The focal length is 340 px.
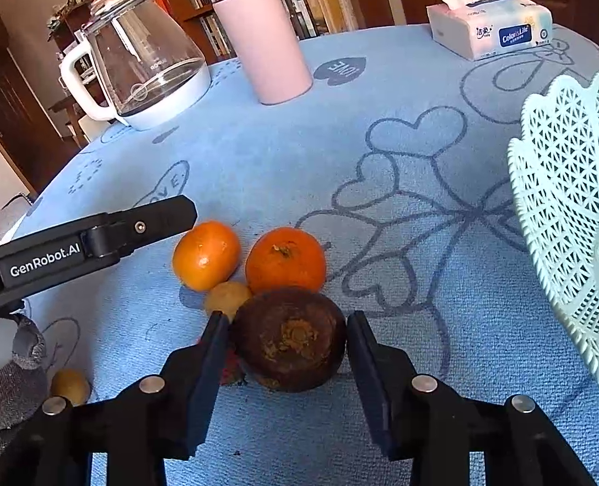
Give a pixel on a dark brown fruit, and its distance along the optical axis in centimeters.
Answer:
(290, 338), 11.5 centimeters

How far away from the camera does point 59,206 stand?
13.72 inches

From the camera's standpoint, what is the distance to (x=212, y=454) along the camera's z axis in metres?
0.13

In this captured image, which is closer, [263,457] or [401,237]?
[263,457]

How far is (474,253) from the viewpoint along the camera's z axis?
0.15m

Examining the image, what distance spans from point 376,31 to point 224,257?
1.325ft

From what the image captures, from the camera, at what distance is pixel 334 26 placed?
3.135 feet

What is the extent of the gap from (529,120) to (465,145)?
3.04 inches

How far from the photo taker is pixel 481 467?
0.09m

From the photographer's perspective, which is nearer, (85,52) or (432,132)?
(432,132)

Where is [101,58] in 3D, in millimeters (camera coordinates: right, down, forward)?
(-274, -257, 361)

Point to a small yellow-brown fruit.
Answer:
(227, 296)

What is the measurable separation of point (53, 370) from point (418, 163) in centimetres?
29.3

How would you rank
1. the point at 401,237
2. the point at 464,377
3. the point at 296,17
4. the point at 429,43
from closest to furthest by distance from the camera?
1. the point at 464,377
2. the point at 401,237
3. the point at 429,43
4. the point at 296,17

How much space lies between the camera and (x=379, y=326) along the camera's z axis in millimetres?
145

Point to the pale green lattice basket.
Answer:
(581, 228)

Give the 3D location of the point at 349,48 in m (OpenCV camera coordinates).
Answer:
(0.066, -0.248, 0.379)

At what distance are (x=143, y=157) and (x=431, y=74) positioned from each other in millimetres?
316

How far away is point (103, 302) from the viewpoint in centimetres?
21.5

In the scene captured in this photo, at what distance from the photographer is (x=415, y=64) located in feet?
0.98

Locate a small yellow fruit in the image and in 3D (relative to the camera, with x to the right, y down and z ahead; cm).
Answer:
(70, 385), at (-13.3, 8.5, 15.3)
